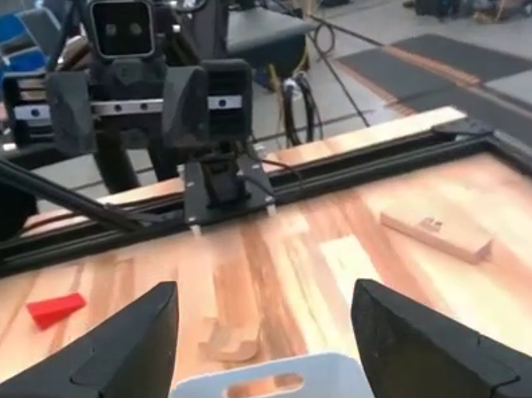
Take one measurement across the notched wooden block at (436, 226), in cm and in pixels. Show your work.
Physical size ≈ 12.5 cm
Endpoints: (393, 208), (490, 250)
Size in the image = √((490 − 393)² + (250 − 208)²) = 106 px
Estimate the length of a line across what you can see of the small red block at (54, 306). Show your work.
Physical size ≈ 6.1 cm
Endpoints: (33, 318), (80, 294)
Size in the image = √((80 − 33)² + (318 − 294)²) = 53 px
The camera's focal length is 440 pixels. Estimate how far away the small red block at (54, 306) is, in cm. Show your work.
Distance = focal length × physical size / size in the image = 440 × 6.1 / 53 = 50.6 cm
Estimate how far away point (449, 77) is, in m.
3.109
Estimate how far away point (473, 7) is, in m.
4.127
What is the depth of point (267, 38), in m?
0.914
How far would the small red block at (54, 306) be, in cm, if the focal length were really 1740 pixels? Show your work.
Distance = focal length × physical size / size in the image = 1740 × 6.1 / 53 = 200.3 cm
